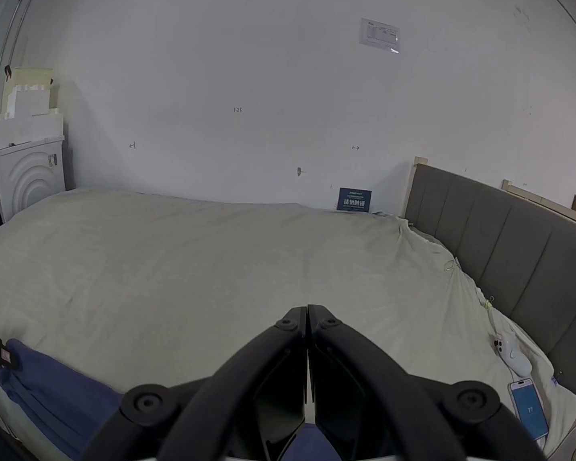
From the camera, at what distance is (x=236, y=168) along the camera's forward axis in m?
1.130

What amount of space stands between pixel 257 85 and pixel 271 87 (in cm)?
7.0

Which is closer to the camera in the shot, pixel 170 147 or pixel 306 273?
pixel 306 273

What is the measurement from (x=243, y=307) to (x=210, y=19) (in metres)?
1.331

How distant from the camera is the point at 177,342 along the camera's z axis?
0.369m

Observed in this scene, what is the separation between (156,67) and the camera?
2.975ft

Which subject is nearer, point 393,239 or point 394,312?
point 394,312

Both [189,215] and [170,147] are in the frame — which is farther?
[170,147]

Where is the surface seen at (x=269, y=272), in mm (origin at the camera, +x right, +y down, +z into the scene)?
(-50, 112, 605)

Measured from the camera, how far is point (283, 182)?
1152 millimetres

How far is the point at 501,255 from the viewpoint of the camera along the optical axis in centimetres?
44.1

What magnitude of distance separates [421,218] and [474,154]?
2.273ft

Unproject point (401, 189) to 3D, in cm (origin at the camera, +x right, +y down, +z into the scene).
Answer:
(62.8, -22.3, 114.9)

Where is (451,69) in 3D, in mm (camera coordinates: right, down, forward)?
(918, -905, 841)

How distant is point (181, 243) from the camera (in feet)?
2.257

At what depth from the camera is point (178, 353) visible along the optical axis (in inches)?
13.78

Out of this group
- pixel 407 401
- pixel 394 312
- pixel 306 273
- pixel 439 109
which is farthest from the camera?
pixel 439 109

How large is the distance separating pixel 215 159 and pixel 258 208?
35.7cm

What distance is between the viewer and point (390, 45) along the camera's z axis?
2.727ft

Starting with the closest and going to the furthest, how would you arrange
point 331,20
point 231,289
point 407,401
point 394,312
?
point 407,401 → point 394,312 → point 231,289 → point 331,20

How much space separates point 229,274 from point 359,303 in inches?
12.94

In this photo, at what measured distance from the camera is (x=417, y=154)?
1.066m

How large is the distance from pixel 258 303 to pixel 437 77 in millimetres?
1384
